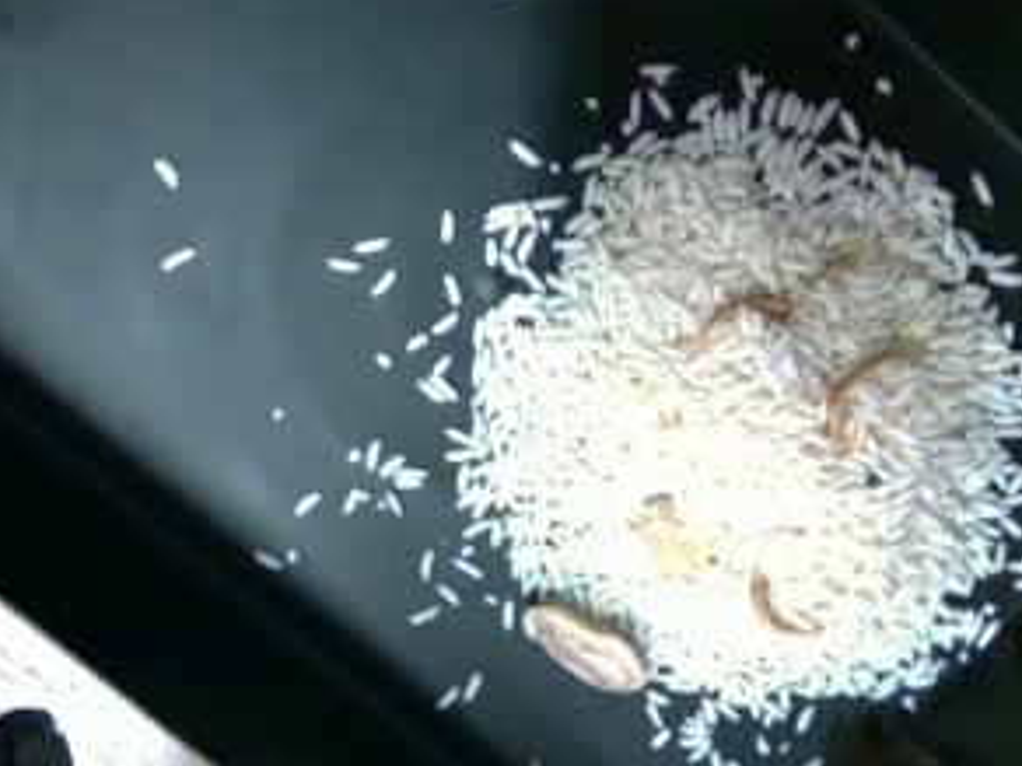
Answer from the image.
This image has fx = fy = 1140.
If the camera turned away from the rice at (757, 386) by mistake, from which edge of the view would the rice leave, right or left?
Right.
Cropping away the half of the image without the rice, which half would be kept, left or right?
Right.
